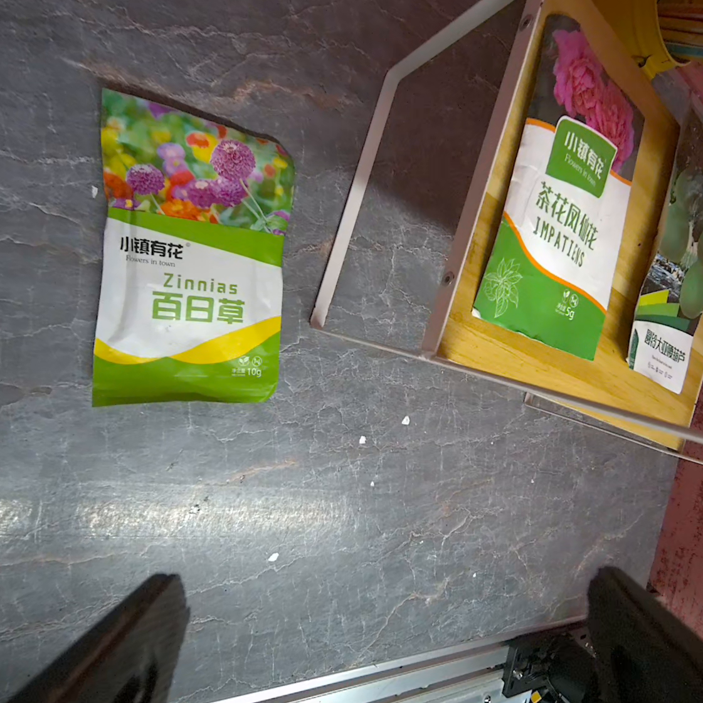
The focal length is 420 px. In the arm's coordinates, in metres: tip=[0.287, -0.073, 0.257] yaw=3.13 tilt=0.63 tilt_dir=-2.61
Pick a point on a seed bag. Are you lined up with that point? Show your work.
Seed bag: pixel (199, 183)
Going straight down, the gripper lands at: (202, 380)
Gap right in the image ≈ 0.006 m
Gap up in the image ≈ 0.124 m
Image right, in the arm's axes = (cos(yaw), sin(yaw)) = (cos(3.13), sin(3.13)) = (-1.000, 0.012)
Image up, in the arm's axes = (-sin(yaw), cos(yaw)) = (-0.012, -1.000)
Move = gap right * image right + gap up * image up = 0.006 * (-1.000, 0.012) + 0.124 * (-0.012, -1.000) = (-0.007, -0.124) m
Target = tip + move = (0.287, -0.073) + (-0.007, -0.124) = (0.280, -0.197) m
Distance to move = sqrt((-0.007)^2 + (-0.124)^2) = 0.124 m
Lined up (within 0.02 m)? 0.124 >= 0.02, so no
